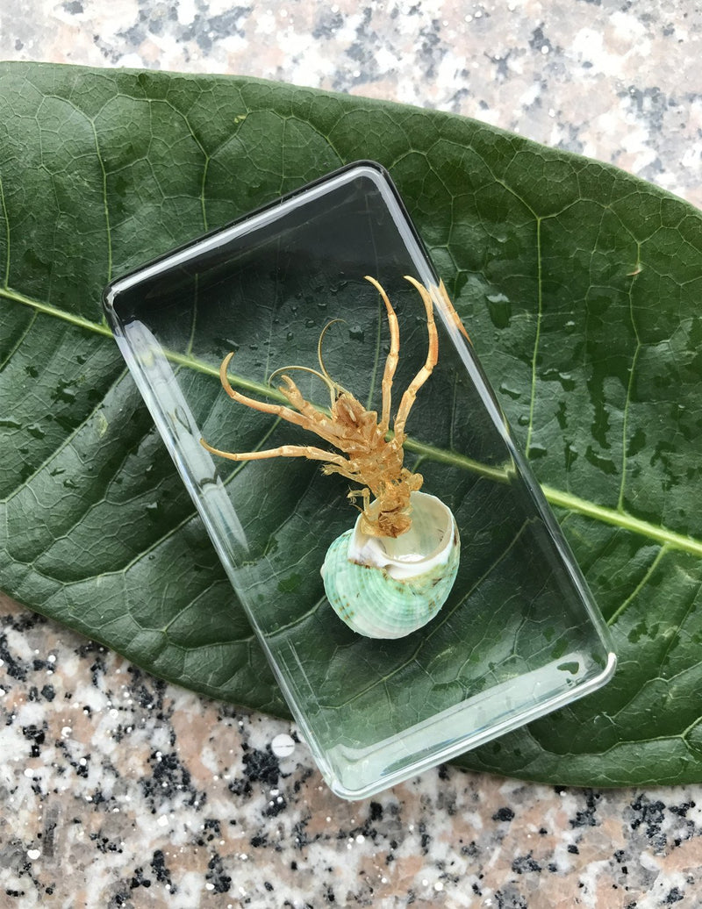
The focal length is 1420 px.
How far is the point at [626, 149] from me, looking through this camera (m)? 0.20
From the camera, how far is the green turbo shell located at [387, 590] (m)? 0.18
Estimate the distance from the camera to the point at [157, 105]. Measure in m. 0.18
how far the green turbo shell located at [387, 590] from the point at [626, 149]
Measure in m. 0.07
Using depth, how far is the point at [169, 542] from the hermit crab specimen located at [389, 497] (m)? 0.03
What's the range from the camera to the hermit crab specimen (m)? 0.18
